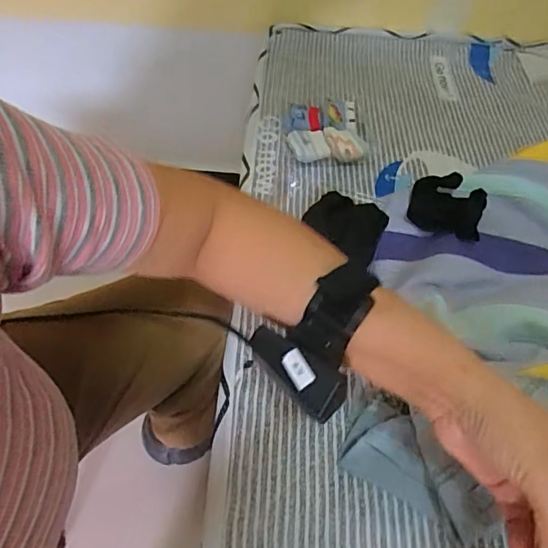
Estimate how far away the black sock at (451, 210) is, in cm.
59.9
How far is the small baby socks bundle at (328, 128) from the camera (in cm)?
67.9
